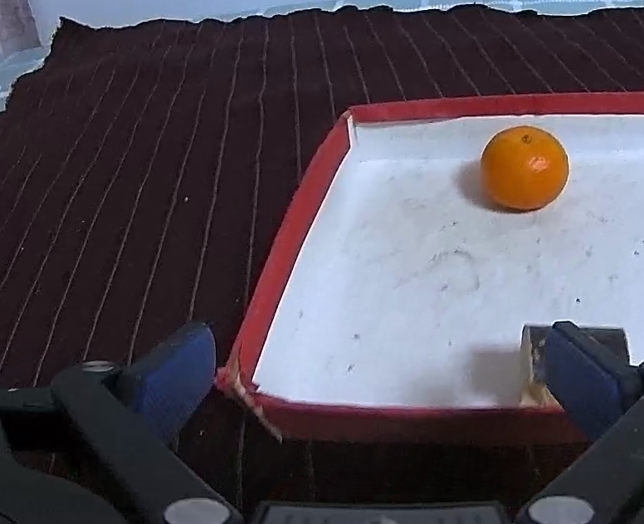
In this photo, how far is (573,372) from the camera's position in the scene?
0.114m

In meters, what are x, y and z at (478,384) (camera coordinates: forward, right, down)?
(0.216, 0.055, 0.045)

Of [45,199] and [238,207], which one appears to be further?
[45,199]

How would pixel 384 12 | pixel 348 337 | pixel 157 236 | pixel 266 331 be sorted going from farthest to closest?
pixel 384 12
pixel 157 236
pixel 348 337
pixel 266 331

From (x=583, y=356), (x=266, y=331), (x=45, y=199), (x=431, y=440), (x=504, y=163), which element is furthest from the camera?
(x=45, y=199)

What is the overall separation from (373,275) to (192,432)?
10.3 cm

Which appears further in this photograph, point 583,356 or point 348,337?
point 348,337

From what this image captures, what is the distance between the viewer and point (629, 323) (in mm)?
219

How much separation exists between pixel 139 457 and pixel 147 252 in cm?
24.8

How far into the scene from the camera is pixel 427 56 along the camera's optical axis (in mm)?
446

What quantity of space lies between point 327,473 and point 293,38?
0.418 meters

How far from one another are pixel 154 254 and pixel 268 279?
0.102 m

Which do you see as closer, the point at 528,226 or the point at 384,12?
the point at 528,226

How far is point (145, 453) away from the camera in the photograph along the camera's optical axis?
78 mm

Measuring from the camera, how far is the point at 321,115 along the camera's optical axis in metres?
0.400

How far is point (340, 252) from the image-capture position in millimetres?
284

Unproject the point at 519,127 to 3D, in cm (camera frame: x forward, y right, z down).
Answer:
(28.3, 9.4, -6.4)

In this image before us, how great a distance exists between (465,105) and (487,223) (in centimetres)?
6.8

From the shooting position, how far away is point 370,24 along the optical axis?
1.704 feet

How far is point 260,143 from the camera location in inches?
15.05

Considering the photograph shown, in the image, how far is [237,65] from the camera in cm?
49.4

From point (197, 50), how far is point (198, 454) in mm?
422

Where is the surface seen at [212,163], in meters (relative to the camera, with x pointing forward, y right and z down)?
(0.373, -0.067, -0.059)
